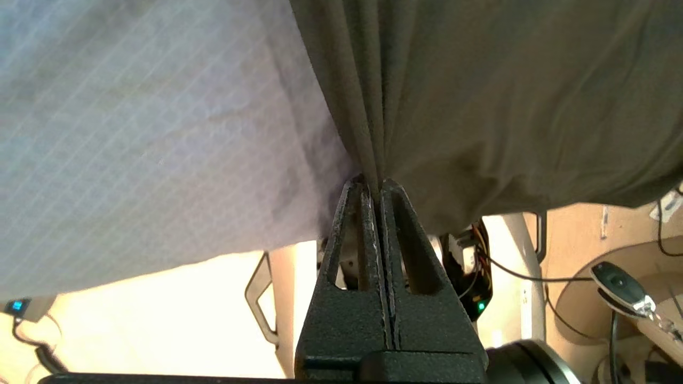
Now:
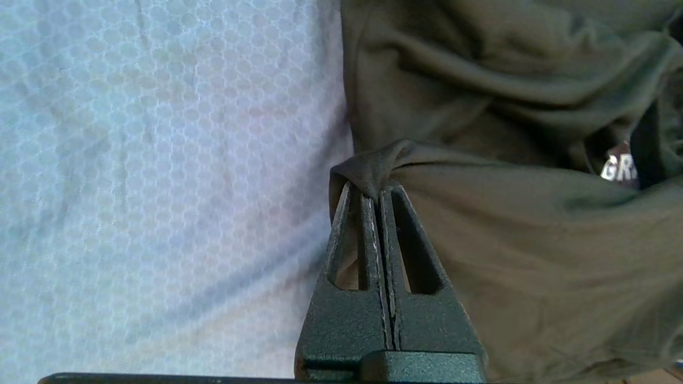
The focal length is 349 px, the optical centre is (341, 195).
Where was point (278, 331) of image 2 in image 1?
[156, 108]
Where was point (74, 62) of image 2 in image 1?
out of view
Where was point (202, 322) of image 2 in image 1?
[35, 97]
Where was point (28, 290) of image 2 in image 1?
out of view
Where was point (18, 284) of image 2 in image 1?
out of view
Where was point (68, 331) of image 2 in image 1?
out of view
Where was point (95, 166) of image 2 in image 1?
out of view
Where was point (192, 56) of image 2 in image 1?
out of view
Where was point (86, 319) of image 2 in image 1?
out of view
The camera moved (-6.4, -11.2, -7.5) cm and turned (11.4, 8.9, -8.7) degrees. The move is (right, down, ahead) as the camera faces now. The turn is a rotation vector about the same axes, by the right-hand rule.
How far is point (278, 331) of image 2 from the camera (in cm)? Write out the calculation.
Match in image 1: (156, 108)
Lens distortion: small
Without the rotation = (156, 108) rotated by (-11.4, -8.9, 8.7) degrees = (101, 142)
Disparity in y = 142 − 331 = -189 px
Pixels from centre = 142 − 195 = -53 px
Depth = (focal length × move down − pixels from centre × move ahead) ÷ disparity = (349 × (-11.2) − (-53) × (-7.5)) ÷ (-189) = (-3908.8 − 397.5) ÷ (-189) = -4306.3 ÷ (-189) = 22.8 cm
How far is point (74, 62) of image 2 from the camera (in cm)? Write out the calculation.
Match in image 1: out of view, so can't triangulate
Depth ≈ 16.7 cm
